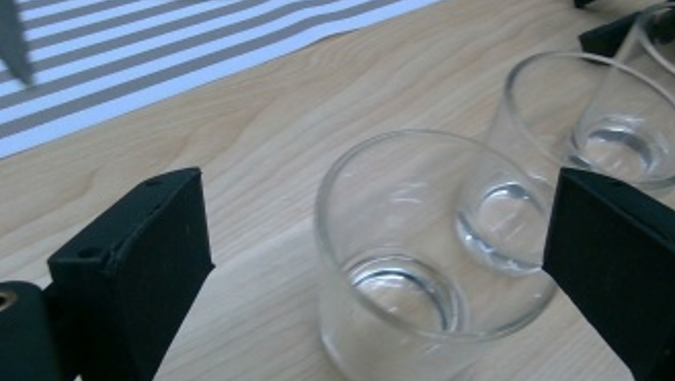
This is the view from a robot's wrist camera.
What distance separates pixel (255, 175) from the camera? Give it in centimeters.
24.5 centimeters

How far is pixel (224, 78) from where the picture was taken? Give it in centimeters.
29.0 centimeters

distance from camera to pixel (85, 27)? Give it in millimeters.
310 millimeters

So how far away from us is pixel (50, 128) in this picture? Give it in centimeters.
25.4 centimeters

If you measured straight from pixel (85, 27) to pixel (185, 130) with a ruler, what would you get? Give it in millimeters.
122 millimeters

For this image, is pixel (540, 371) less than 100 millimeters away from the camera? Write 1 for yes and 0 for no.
0

